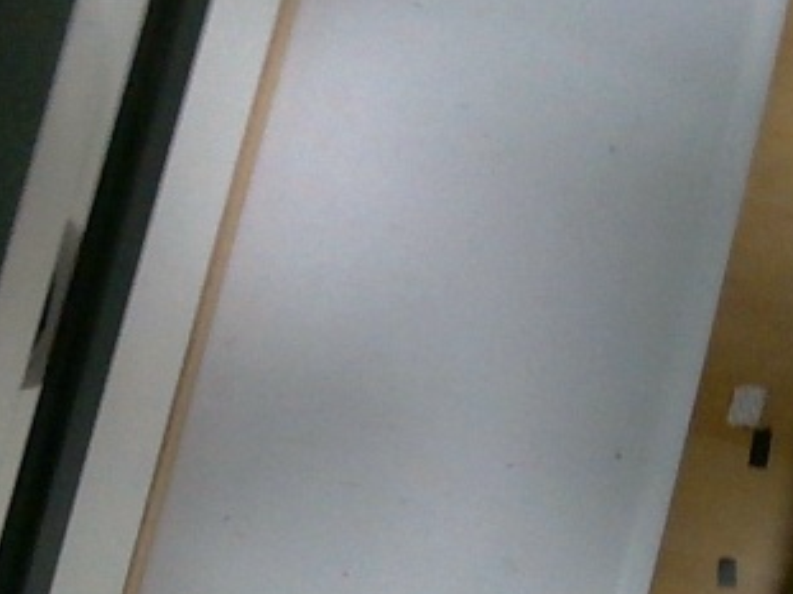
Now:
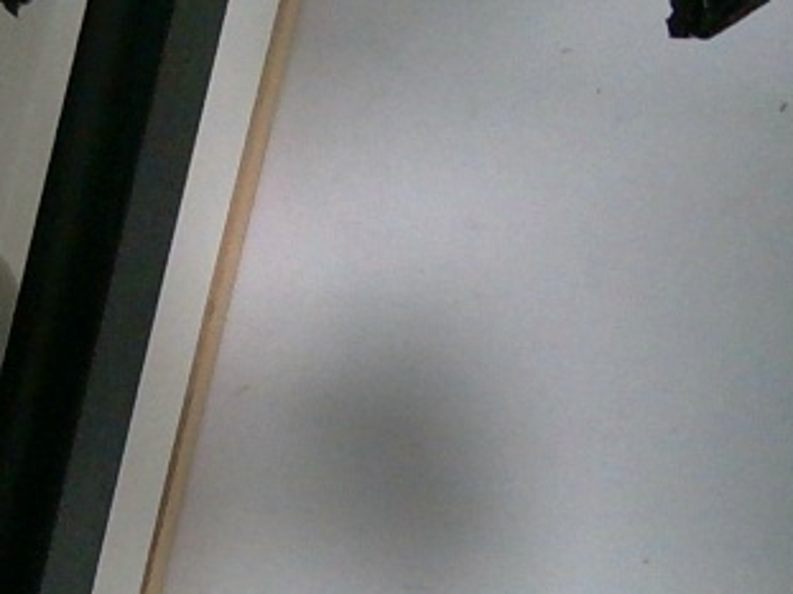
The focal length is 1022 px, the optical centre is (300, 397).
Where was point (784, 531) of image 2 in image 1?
[605, 445]
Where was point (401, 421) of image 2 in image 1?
[341, 365]
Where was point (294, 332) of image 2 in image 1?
[268, 301]
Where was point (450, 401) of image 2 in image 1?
[375, 351]
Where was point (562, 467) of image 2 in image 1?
[452, 399]
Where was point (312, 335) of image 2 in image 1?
[280, 303]
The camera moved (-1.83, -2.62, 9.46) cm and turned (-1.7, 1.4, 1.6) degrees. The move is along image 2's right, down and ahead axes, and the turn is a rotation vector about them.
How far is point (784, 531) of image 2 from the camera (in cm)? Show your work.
In image 1: (605, 445)
Lens distortion: small
Corrected for the turn = (605, 445) rotated by (1.7, -1.4, -1.6) degrees = (579, 406)
Parallax in x = 579 - 784 = -205 px
Pixels from centre = 579 - 300 = 279 px
Depth = (focal length * move right - pixels from centre * move ahead) / parallax = (1022 * (-1.83) - 279 * 9.46) / (-205) = (-1870.26 - 2639.34) / (-205) = -4509.6 / (-205) = 22.0 cm
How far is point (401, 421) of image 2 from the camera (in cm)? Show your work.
In image 1: (341, 365)
Lens distortion: small
Corrected for the turn = (341, 365) rotated by (1.7, -1.4, -1.6) degrees = (315, 334)
Parallax in y = 334 - 421 = -87 px
Pixels from centre = 334 - 397 = -63 px
Depth = (focal length * move down - pixels from centre * move ahead) / parallax = (1022 * (-2.62) - (-63) * 9.46) / (-87) = (-2677.64 - (-595.98)) / (-87) = -2081.66 / (-87) = 23.9 cm
